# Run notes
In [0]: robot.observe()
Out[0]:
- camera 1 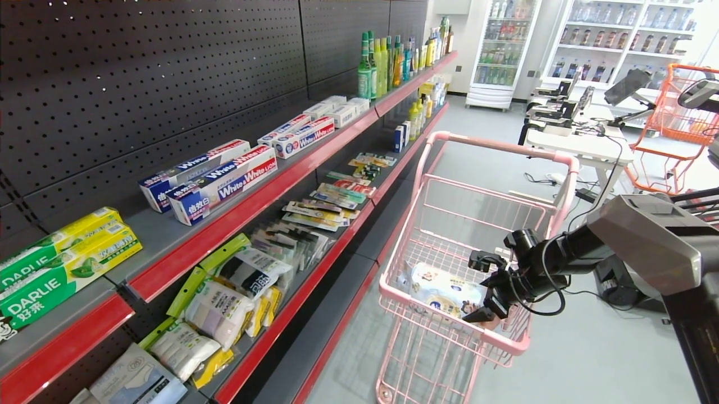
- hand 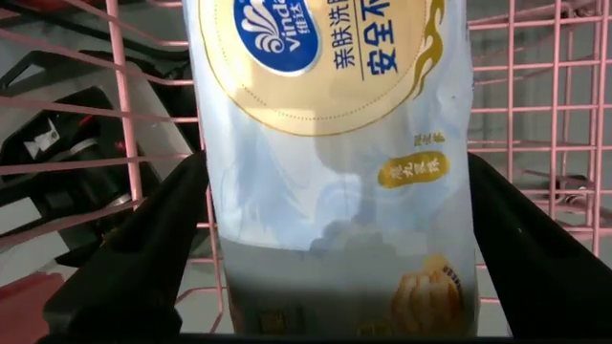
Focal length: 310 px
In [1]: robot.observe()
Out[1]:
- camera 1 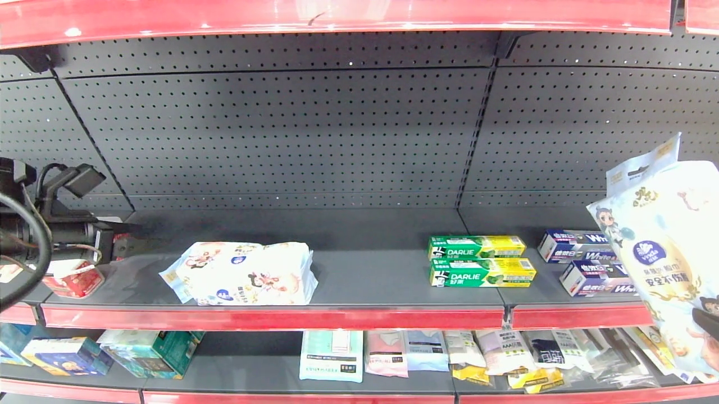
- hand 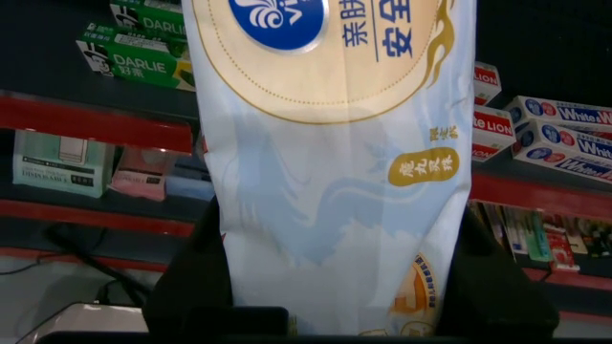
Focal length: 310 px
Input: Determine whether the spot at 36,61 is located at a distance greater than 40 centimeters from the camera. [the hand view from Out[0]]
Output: yes
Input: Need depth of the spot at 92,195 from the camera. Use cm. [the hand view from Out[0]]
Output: 71.0 centimeters
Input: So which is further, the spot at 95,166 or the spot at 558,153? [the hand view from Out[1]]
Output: the spot at 95,166
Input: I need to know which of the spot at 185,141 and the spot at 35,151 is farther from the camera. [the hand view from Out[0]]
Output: the spot at 35,151
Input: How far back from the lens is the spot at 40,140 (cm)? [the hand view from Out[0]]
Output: 71.8 centimeters
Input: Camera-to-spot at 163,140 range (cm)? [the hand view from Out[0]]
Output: 61.8 centimeters
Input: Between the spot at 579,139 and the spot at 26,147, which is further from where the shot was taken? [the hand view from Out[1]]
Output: the spot at 26,147
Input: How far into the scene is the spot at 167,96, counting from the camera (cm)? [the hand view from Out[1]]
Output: 34.9 centimeters
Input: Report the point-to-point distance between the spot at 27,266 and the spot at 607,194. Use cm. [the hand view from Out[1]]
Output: 149.8 centimeters
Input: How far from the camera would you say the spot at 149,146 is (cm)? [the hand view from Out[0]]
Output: 63.3 centimeters
